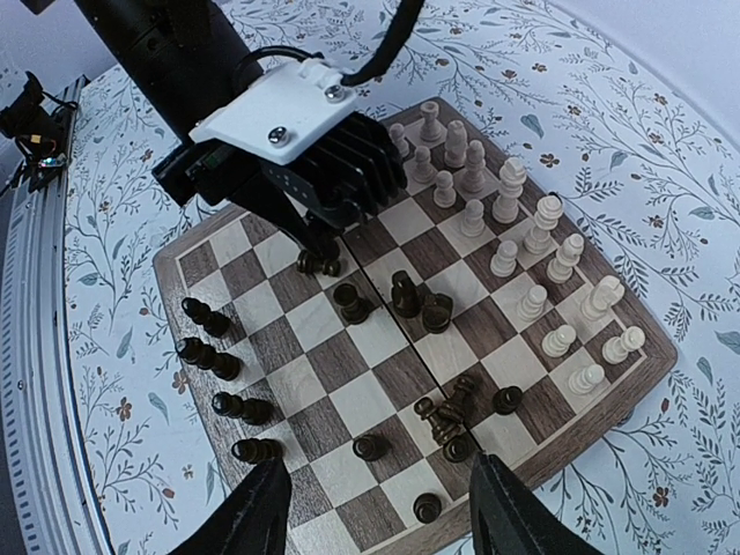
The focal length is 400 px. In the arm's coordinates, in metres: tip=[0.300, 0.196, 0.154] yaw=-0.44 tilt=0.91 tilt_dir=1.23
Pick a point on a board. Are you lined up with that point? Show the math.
Board: at (340, 382)
Going straight down, the gripper lands at: (405, 465)
Offset right in the picture: about -0.037 m
Offset up in the picture: about 0.050 m
Picture right, in the arm's axes = (cos(yaw), sin(yaw)) = (cos(-0.44), sin(-0.44)) = (0.905, -0.426)
Picture up, in the arm's axes = (-sin(yaw), cos(yaw)) = (0.426, 0.905)
Move = offset right * picture right + offset up * picture up = -0.037 * (0.905, -0.426) + 0.050 * (0.426, 0.905) = (-0.012, 0.061) m
New position = tip + move = (0.300, 0.196) + (-0.012, 0.061) = (0.288, 0.257) m
Length of the move = sqrt((-0.012)^2 + 0.061^2) = 0.062 m
Lined up (within 0.02 m)? 0.062 >= 0.02, so no
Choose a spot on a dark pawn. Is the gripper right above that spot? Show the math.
Dark pawn: at (428, 505)
Going straight down, the gripper lands at: (405, 465)
Offset right in the picture: about 0.012 m
Offset up in the picture: about -0.023 m
Picture right, in the arm's axes = (cos(yaw), sin(yaw)) = (cos(-0.44), sin(-0.44)) = (0.905, -0.426)
Picture up, in the arm's axes = (-sin(yaw), cos(yaw)) = (0.426, 0.905)
Move = offset right * picture right + offset up * picture up = 0.012 * (0.905, -0.426) + (-0.023) * (0.426, 0.905) = (0.001, -0.026) m
New position = tip + move = (0.300, 0.196) + (0.001, -0.026) = (0.301, 0.170) m
Length of the move = sqrt(0.001^2 + (-0.026)^2) = 0.026 m
Lined up (within 0.02 m)? 0.026 >= 0.02, so no
